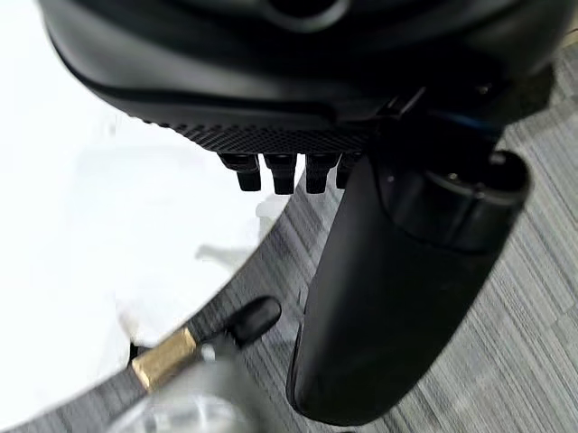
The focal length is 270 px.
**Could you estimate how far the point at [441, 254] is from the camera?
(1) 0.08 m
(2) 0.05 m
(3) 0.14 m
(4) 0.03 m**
(2) 0.05 m

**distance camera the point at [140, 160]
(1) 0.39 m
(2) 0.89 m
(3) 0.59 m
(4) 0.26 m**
(4) 0.26 m

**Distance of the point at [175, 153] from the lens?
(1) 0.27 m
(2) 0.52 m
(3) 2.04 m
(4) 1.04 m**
(1) 0.27 m

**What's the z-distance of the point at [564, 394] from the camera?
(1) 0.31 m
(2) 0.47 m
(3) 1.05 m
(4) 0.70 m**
(4) 0.70 m

